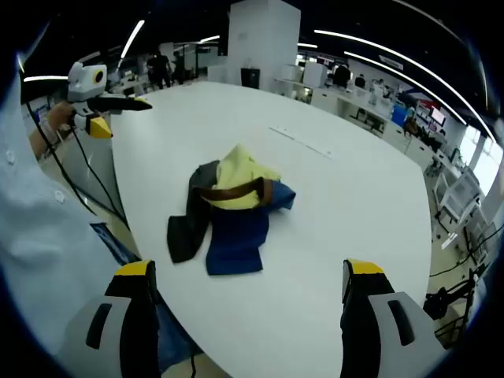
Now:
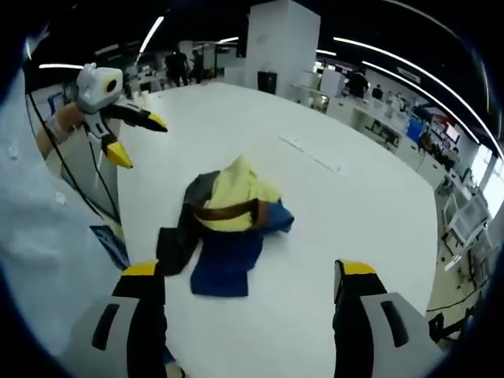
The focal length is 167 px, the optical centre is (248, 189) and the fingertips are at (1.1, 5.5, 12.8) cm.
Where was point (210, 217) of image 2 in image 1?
[219, 198]
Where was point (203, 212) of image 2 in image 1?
[212, 193]
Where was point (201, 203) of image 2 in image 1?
[209, 186]
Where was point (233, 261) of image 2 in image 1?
[244, 239]
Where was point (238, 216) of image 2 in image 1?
[245, 195]
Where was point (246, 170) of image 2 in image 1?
[246, 156]
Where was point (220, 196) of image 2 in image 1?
[226, 179]
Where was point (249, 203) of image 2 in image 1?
[253, 182]
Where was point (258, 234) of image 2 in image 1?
[264, 212]
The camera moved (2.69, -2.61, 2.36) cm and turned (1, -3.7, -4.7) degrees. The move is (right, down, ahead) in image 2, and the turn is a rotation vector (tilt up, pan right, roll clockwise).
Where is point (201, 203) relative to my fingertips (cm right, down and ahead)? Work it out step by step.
In image 1: (209, 186)
Lens distortion: small
With the camera's turn undone = (209, 186) rotated by (-1, 3.7, 4.7) degrees = (220, 186)
Disparity in x = 220 - 201 = 19 px
Pixels from centre = 220 - 248 = -28 px
Depth = (focal length × move right - pixels from centre × move ahead) / disparity = (167 × 2.69 - (-28) × 2.36) / 19 = (449.23 - (-66.08)) / 19 = 515.31 / 19 = 27.1 cm
Right of the camera ≈ -7.8 cm
Down from the camera ≈ 2.3 cm
From the fingertips = (right, down, depth) - fingertips = (-7.8, 2.3, 27.1) - (1.1, 5.5, 12.8) = (-8.9, -3.2, 14.3) cm
Would the fingertips close on that exact spot? no
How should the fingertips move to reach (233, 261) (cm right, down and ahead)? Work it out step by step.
In image 1: (244, 239)
Lens distortion: too large to triangulate
Depth ≈ 24.2 cm
Right of the camera ≈ -2.4 cm
Down from the camera ≈ 11.2 cm
From the fingertips = (right, down, depth) - fingertips = (-2.4, 11.2, 24.2) - (1.1, 5.5, 12.8) = (-3.5, 5.7, 11.4) cm
Would the fingertips close on that exact spot? no
